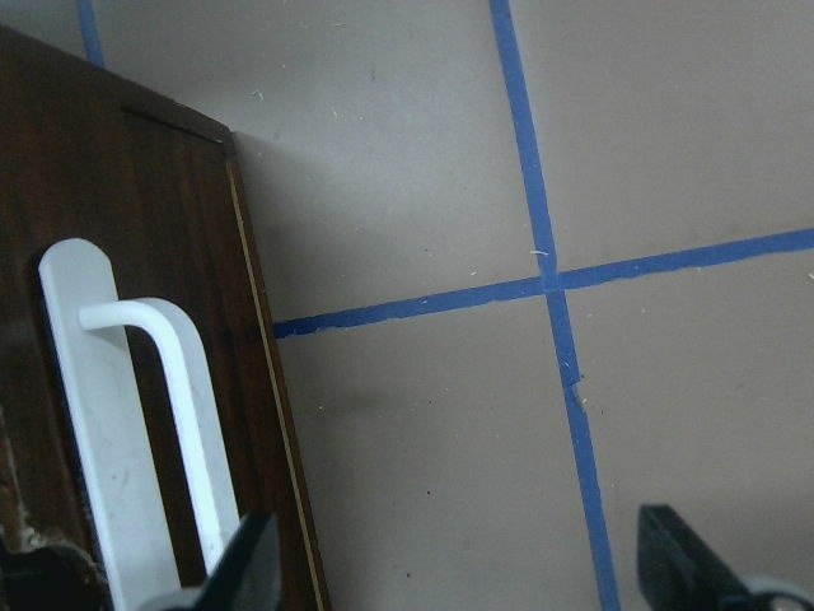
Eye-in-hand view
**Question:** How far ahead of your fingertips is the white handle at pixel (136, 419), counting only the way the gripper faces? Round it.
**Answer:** Estimated 4 centimeters.

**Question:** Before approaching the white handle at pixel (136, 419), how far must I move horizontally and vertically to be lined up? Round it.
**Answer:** 10 centimeters to the left and 2 centimeters up.

